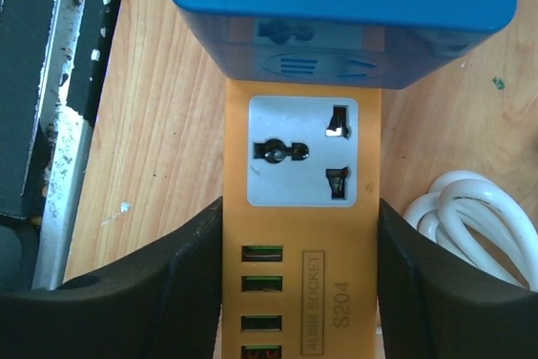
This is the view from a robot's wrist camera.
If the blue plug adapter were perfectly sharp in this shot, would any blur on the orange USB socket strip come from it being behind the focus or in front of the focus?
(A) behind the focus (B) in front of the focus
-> A
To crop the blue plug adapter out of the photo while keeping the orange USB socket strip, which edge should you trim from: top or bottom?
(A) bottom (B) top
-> B
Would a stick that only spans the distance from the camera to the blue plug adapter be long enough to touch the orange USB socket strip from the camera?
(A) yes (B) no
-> B
